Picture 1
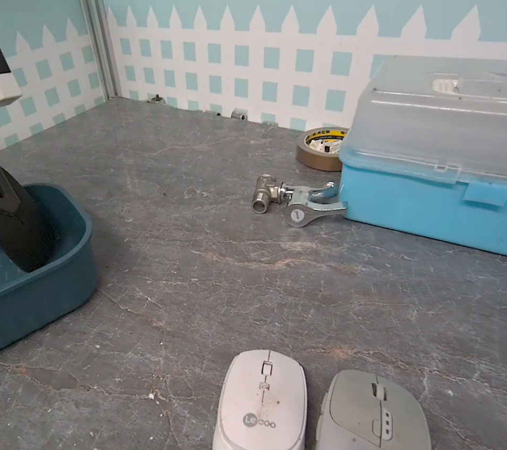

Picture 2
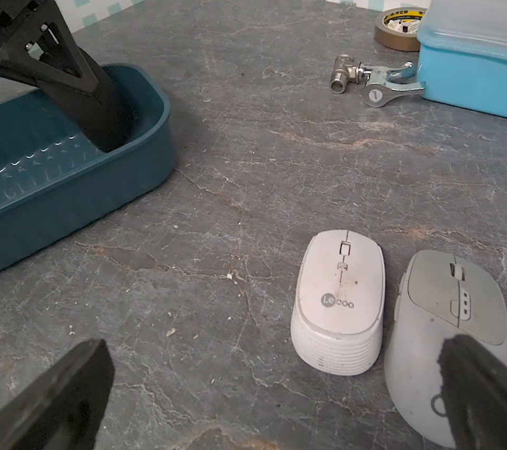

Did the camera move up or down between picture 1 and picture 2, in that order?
down
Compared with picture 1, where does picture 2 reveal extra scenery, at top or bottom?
bottom
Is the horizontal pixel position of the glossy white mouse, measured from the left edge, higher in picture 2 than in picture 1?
yes
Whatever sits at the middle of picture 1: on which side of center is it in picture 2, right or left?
right
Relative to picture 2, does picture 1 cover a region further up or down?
up
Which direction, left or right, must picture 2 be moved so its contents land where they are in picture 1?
left
